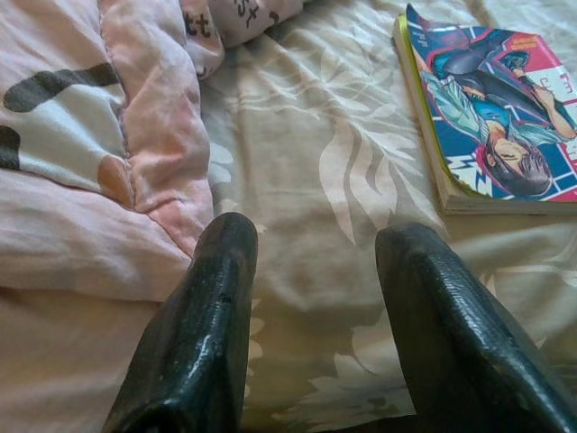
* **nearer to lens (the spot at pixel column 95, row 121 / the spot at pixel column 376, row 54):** The spot at pixel column 95, row 121
